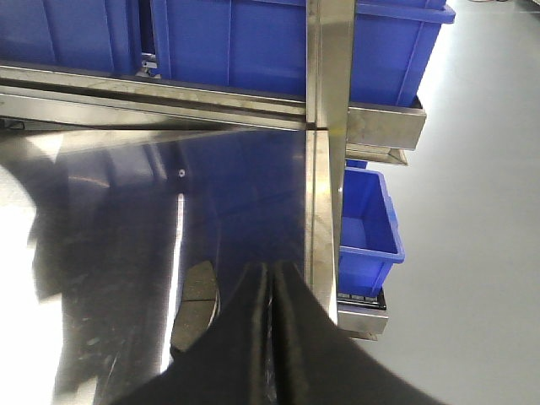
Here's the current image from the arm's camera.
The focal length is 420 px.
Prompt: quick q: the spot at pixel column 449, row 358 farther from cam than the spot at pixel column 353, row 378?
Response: Yes.

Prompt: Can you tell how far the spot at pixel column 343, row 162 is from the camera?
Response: 67.1 cm.

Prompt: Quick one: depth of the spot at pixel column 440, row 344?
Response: 124.0 cm.

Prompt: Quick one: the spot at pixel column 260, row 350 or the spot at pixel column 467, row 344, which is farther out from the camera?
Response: The spot at pixel column 467, row 344.

